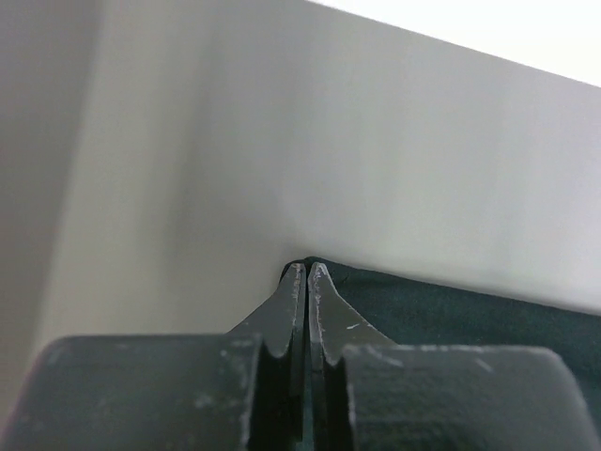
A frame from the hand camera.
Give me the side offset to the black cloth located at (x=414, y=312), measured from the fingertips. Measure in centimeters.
right 4.6 centimetres
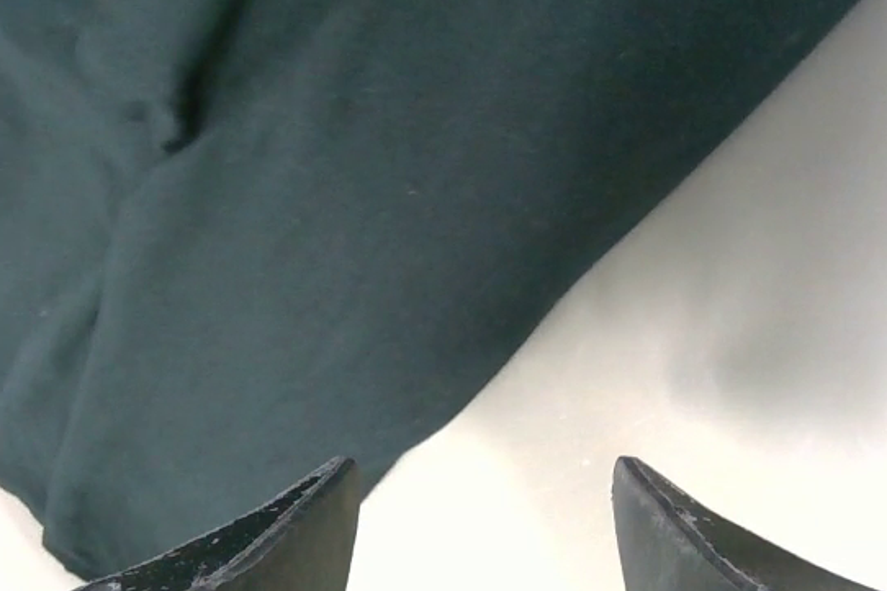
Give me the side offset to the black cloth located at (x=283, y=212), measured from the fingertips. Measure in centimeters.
left 6.5 centimetres
